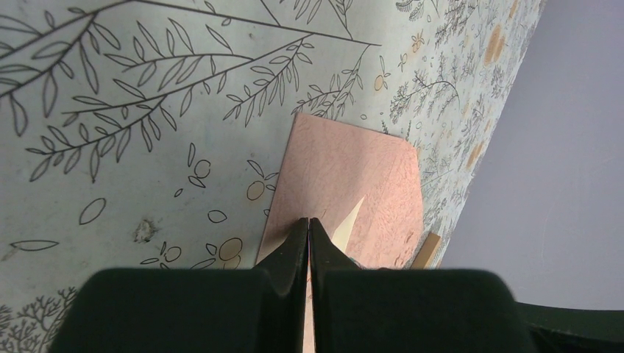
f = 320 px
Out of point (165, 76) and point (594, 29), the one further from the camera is point (594, 29).
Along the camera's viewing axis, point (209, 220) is 4.1 in out.
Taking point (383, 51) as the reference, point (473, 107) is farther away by 7.7 in.
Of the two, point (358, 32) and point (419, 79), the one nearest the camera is point (358, 32).
